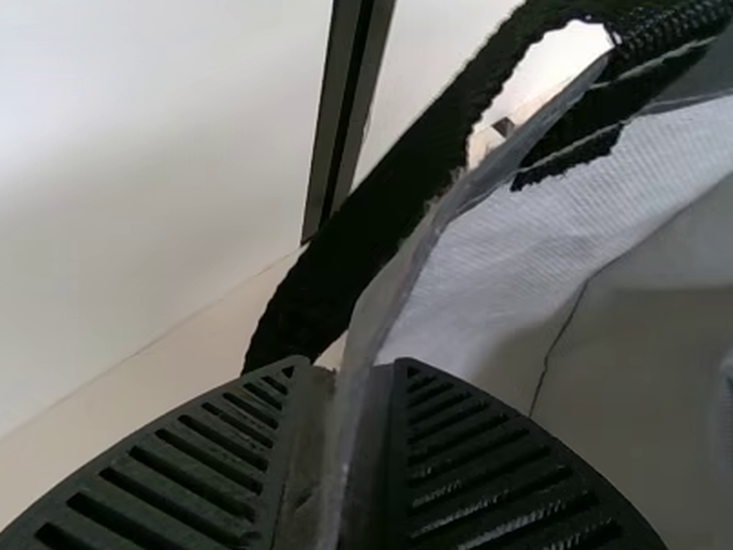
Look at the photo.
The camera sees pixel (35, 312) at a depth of 332 millimetres.
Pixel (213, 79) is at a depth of 300 millimetres.
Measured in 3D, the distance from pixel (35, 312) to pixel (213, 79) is 136 millimetres.
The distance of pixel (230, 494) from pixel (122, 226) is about 263 millimetres.
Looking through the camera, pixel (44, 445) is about 391 millimetres away.
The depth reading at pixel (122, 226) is 331 millimetres.
